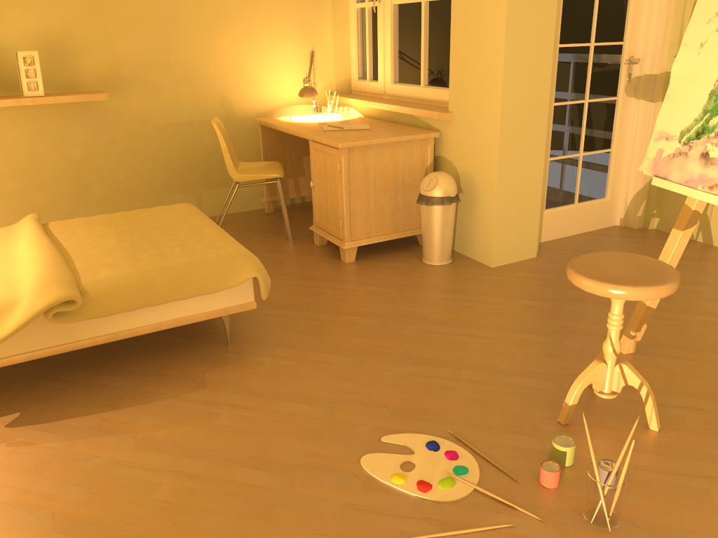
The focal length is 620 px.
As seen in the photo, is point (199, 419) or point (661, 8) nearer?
point (199, 419)

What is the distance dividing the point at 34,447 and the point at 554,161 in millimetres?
3174

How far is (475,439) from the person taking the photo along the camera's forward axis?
209cm

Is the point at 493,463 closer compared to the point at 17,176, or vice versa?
the point at 493,463

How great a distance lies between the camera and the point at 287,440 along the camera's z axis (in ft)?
6.92

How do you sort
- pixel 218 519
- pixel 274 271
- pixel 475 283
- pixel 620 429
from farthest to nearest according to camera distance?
pixel 274 271
pixel 475 283
pixel 620 429
pixel 218 519

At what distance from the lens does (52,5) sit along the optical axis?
3.87m

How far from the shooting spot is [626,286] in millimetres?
1889

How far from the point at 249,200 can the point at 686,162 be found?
10.9 ft

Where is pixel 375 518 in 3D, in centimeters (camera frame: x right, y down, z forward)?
(5, 71, 176)

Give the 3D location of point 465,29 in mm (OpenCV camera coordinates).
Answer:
(585, -1311, 3405)

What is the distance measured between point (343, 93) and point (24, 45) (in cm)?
223

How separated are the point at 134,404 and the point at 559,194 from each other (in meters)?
2.86

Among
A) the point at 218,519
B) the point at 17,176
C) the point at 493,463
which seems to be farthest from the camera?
the point at 17,176

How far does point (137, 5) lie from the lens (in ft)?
13.4

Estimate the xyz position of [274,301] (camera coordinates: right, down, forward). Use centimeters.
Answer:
(-44, 17, 322)

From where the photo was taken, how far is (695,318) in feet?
9.56

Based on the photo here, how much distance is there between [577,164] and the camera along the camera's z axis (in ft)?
13.0

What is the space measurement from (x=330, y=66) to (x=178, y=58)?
3.86 ft

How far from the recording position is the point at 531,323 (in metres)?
2.90

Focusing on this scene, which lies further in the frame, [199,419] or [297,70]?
[297,70]

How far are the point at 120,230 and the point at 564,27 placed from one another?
2.69 metres

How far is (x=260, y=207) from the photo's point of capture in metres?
4.94
